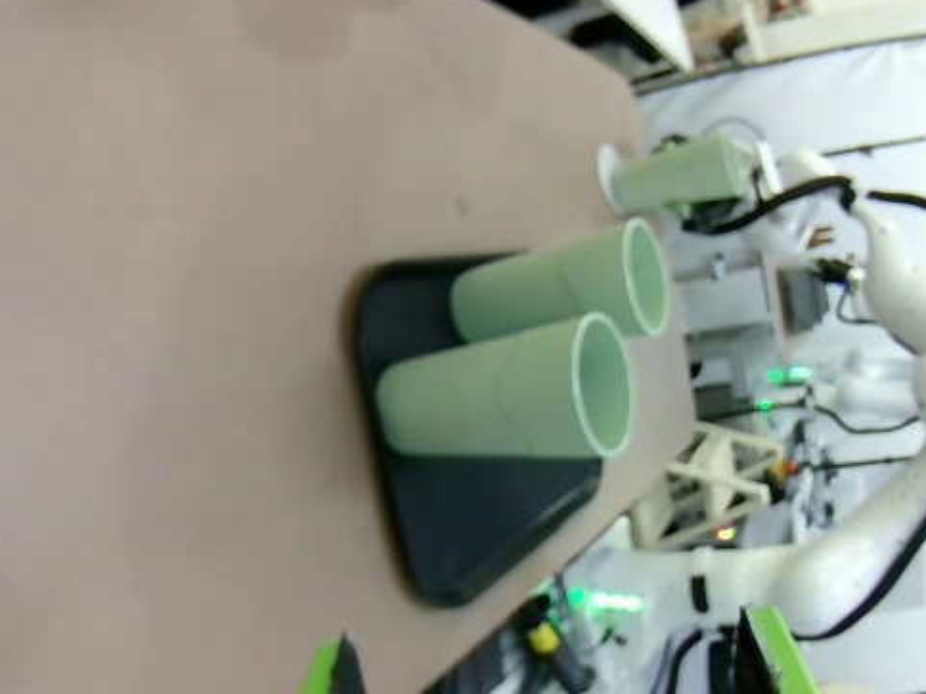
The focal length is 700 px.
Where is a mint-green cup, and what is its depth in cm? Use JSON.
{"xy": [540, 392], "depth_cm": 39.2}
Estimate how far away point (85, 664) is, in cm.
27.7
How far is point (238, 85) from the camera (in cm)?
39.5
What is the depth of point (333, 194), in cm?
46.3
